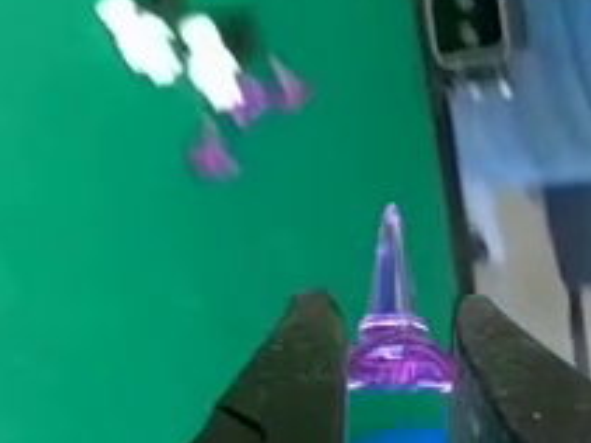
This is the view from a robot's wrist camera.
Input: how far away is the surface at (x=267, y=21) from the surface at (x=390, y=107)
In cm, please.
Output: 9.3 cm
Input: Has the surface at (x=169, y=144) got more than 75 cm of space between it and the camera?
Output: no
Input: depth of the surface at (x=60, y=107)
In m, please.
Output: 0.326 m
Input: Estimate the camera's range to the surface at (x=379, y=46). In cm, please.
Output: 45.9 cm
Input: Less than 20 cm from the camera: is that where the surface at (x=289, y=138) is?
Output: no
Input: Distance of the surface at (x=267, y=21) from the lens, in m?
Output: 0.401 m
